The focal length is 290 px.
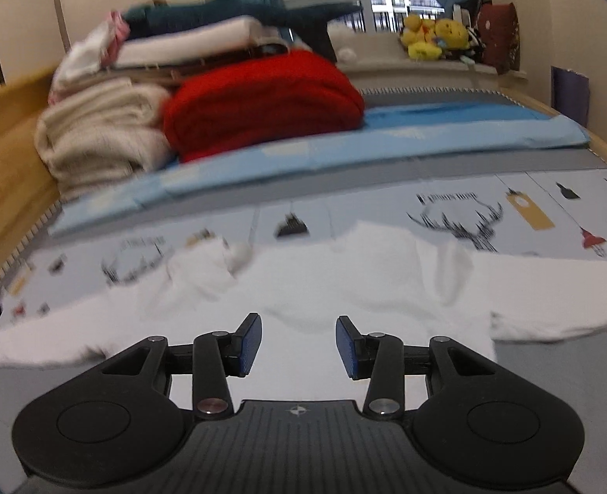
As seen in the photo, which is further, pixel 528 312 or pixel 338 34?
pixel 338 34

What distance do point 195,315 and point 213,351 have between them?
32.9cm

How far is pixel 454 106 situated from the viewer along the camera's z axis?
2.884ft

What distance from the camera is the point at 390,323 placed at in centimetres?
31.9

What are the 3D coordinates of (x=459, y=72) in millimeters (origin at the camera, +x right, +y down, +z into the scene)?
(724, -812, 1036)

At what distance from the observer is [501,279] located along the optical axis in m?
0.33

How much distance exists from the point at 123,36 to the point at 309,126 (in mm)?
756

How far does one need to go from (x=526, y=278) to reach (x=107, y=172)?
3.641 feet

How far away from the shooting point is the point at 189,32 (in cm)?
68.7

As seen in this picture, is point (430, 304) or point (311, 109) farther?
point (311, 109)

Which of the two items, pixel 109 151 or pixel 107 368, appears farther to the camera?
pixel 109 151

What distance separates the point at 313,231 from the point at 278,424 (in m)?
0.44

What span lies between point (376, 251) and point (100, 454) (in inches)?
16.06

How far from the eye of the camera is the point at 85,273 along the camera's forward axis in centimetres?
50.5

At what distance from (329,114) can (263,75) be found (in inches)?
8.12

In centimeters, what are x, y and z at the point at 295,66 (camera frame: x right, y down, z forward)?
(-1.9, -49.1, 68.7)

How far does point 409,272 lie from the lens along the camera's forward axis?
0.37 meters

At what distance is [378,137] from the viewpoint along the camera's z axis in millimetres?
690

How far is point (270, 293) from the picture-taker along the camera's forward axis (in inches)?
15.35

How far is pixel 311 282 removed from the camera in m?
0.40

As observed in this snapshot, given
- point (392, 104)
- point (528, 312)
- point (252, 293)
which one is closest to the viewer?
point (528, 312)

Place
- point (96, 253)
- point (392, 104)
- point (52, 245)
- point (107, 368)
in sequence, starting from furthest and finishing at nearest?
point (392, 104)
point (52, 245)
point (96, 253)
point (107, 368)

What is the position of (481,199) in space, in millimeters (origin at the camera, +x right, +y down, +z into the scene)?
(330, -89, 466)
